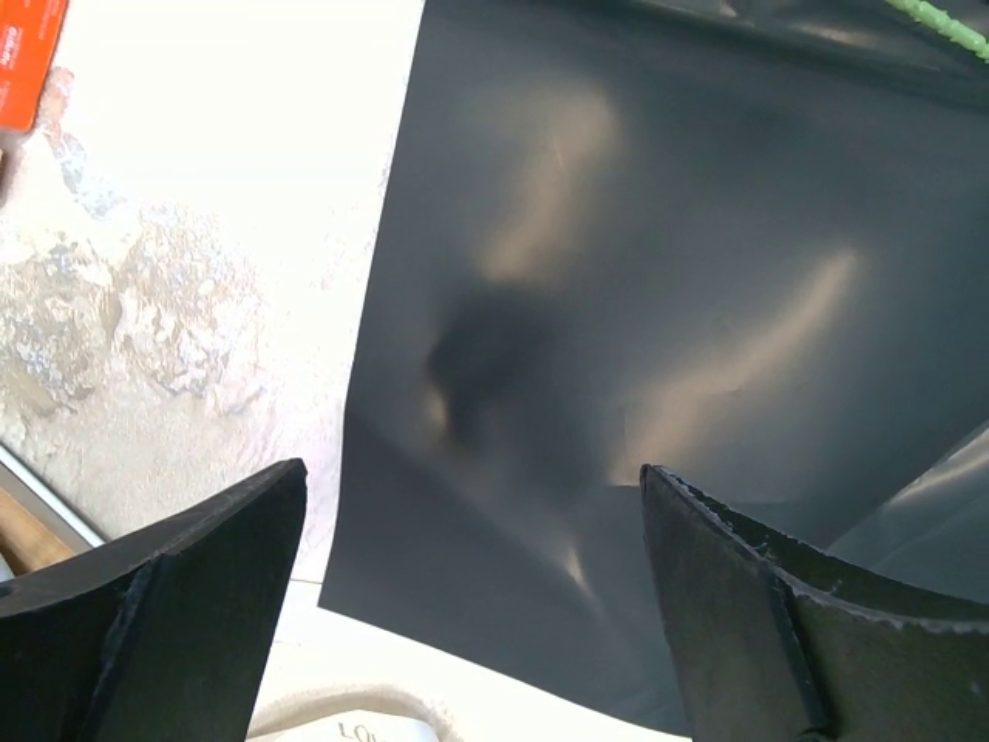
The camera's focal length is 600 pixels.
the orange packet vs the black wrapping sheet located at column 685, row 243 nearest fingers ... The black wrapping sheet.
